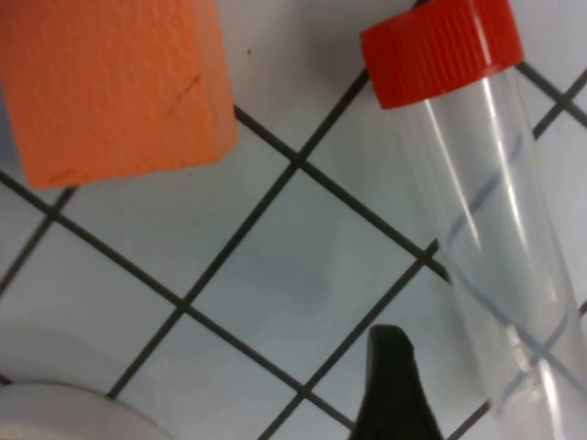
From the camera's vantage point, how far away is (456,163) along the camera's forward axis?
135 millimetres

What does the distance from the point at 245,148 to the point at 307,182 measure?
1.8 cm

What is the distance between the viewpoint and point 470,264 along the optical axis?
0.140 metres

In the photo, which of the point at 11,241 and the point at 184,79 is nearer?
the point at 184,79

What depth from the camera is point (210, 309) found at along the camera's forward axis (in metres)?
0.148

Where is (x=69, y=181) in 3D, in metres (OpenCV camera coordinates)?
(-0.041, -0.008, 0.103)

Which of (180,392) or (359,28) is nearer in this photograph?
(359,28)

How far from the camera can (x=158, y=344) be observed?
15.1cm

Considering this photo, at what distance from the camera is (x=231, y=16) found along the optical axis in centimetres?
13.0

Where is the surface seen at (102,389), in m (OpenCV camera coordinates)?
(-0.052, 0.045, 0.153)

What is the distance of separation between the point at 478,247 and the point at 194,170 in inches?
2.88

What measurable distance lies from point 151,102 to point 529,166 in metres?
0.088

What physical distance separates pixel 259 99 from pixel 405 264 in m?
0.055

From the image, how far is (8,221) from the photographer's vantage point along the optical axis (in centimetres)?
14.5

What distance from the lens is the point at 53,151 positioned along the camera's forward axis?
10.2 cm

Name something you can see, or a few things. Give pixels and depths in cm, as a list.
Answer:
- orange block (110,83): 9.8 cm

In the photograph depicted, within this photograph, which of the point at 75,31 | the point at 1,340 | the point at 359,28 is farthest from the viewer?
the point at 1,340

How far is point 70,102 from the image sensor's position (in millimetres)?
99
